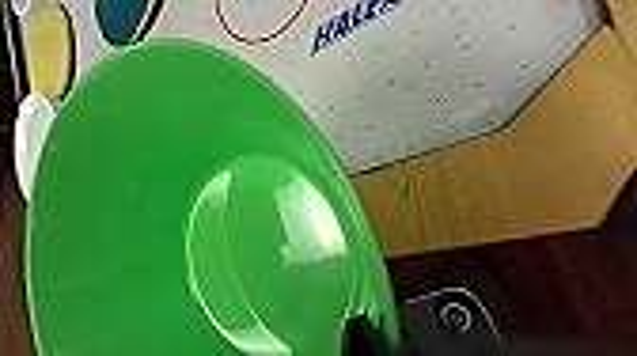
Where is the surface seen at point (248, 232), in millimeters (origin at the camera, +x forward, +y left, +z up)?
(182, 37, -29)

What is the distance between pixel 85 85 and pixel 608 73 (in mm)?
239

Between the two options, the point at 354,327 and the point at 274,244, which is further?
the point at 274,244

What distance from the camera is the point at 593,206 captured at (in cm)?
17.1

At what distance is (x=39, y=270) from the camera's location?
0.17 meters

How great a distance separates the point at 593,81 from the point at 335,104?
6.32 inches

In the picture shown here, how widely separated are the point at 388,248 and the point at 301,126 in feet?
0.48

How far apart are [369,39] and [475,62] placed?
7.9 centimetres

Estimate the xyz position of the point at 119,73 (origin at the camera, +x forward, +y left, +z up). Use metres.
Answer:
(0.140, 0.081, 0.043)

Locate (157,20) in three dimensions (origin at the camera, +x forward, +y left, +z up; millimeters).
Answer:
(406, 190, 187)

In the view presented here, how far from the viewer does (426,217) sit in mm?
219

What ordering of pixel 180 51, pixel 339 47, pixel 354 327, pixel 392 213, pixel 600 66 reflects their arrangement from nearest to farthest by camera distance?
pixel 354 327, pixel 180 51, pixel 600 66, pixel 392 213, pixel 339 47

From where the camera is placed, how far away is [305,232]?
167 mm

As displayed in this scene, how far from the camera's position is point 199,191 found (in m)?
0.19

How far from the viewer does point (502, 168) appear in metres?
0.19

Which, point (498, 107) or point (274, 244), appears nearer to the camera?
point (274, 244)

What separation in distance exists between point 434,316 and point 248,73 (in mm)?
736

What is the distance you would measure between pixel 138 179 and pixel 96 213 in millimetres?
28

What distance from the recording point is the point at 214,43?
1.136 feet

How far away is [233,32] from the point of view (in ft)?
1.09

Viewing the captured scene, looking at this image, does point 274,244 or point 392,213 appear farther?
point 392,213

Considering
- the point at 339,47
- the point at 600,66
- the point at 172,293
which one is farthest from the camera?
the point at 339,47

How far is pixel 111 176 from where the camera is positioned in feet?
0.57
